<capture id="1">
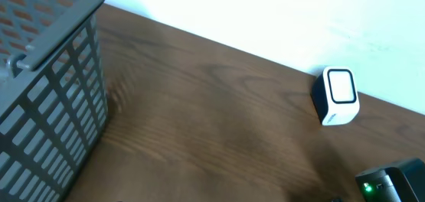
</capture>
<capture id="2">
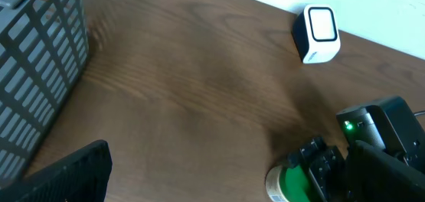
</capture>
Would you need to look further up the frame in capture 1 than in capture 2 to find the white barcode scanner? no
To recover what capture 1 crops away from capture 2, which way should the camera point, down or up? down
